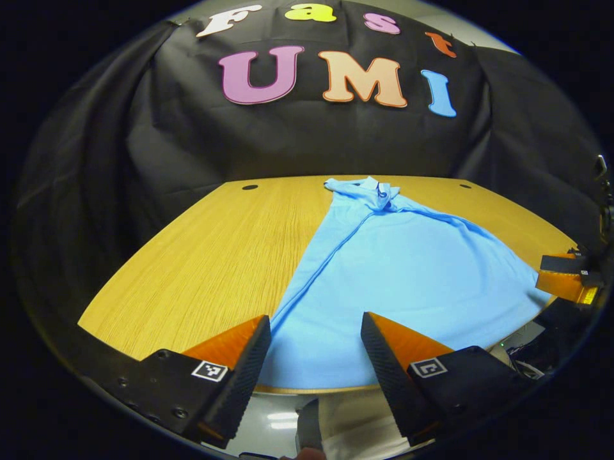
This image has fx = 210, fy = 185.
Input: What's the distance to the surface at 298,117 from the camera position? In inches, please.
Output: 24.1 inches.
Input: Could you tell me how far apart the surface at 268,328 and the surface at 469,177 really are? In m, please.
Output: 1.009 metres.
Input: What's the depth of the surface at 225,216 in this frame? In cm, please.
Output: 42.7 centimetres.
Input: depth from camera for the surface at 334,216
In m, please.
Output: 0.392 metres.
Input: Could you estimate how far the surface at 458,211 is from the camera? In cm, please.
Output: 40.5 centimetres.
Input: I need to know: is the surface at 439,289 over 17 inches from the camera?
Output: No.
